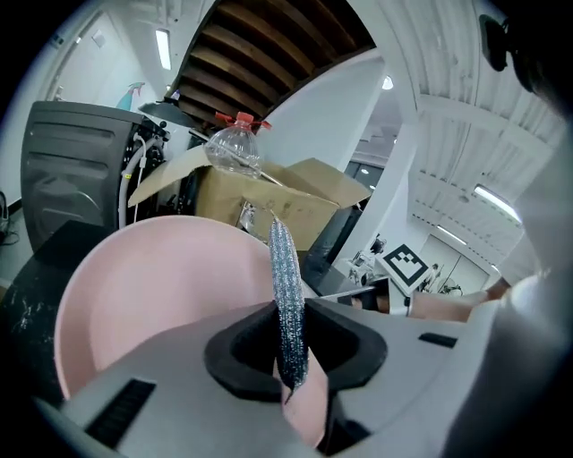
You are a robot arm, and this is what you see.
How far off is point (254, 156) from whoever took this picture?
48.7cm, roughly.

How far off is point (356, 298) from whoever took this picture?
15.4cm, roughly.

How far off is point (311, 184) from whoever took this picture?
77.5cm, roughly.

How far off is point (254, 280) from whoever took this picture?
16.8cm, roughly.

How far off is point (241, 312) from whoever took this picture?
7.7cm, roughly.

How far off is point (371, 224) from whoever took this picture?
140.4cm, roughly.

